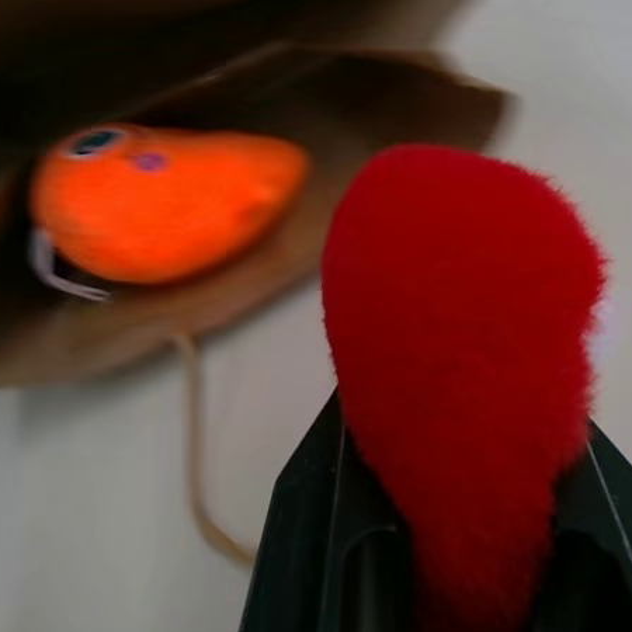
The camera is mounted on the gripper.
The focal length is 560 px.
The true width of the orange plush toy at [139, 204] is 0.055 metres.
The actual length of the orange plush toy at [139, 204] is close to 0.083 metres.
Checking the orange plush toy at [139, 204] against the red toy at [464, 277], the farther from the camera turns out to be the orange plush toy.
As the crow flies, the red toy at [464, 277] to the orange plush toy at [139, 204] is 0.155 metres.
